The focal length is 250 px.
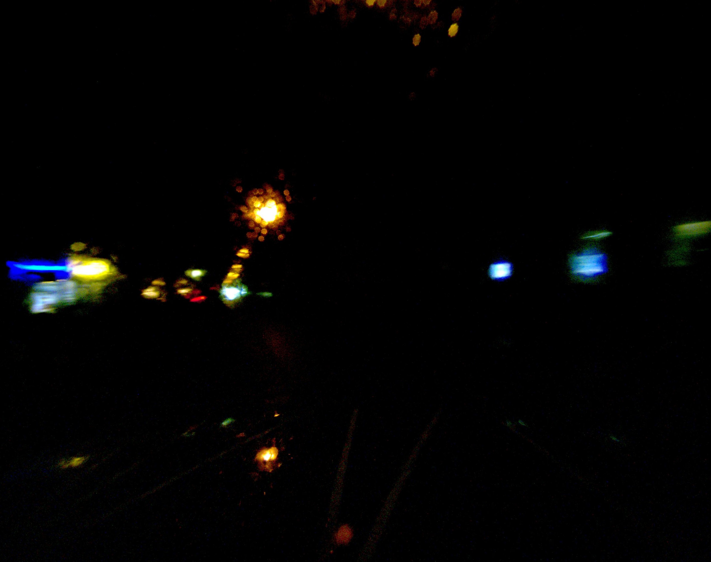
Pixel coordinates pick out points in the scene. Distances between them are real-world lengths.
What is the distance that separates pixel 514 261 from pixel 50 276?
60.9 ft

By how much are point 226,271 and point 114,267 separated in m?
63.6

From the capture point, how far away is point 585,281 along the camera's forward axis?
9.37 m

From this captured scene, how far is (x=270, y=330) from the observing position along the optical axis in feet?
31.3

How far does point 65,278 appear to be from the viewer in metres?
9.41

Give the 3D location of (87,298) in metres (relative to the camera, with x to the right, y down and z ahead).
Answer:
(-10.70, 0.57, 9.93)

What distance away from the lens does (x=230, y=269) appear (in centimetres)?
7311

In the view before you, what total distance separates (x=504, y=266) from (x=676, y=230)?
5252 mm

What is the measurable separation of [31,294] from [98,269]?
462cm

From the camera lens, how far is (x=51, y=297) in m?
9.37

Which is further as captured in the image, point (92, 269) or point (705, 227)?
point (92, 269)

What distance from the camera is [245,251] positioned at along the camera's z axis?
47.4 metres

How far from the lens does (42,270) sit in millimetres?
9208

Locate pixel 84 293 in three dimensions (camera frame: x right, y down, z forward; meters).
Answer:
(-10.73, 0.39, 9.82)

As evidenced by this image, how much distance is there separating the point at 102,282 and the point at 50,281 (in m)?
1.40

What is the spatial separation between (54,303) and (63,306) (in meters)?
0.34

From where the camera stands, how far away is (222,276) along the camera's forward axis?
65.9m

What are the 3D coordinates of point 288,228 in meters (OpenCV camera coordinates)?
(-13.47, -10.94, 49.25)

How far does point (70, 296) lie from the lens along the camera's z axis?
10920 millimetres
